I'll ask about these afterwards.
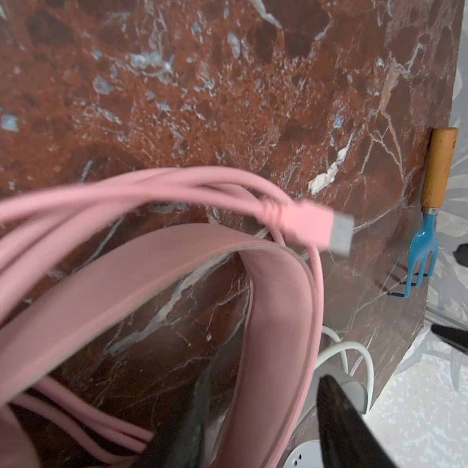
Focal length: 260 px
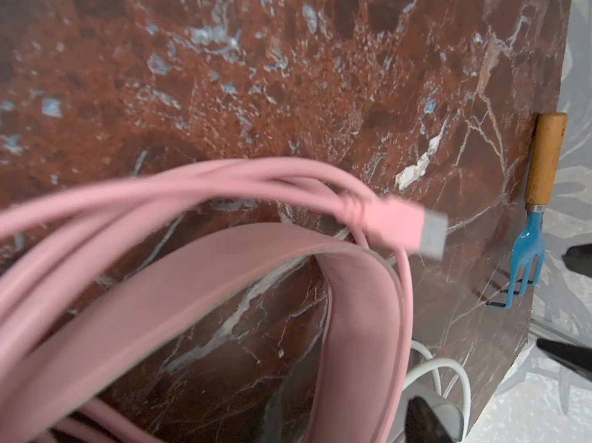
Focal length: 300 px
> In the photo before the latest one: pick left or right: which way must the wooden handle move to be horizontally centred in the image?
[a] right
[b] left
b
